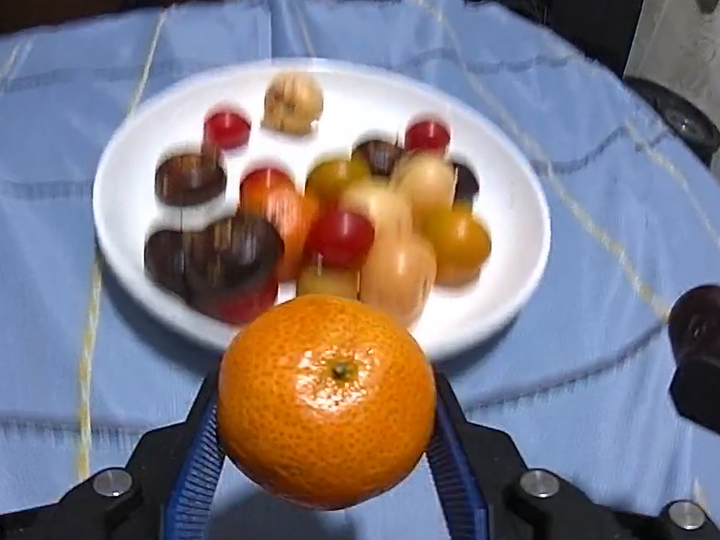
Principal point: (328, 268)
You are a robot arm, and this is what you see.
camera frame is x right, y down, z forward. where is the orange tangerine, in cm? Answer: (0.0, 2.5, 8.9)
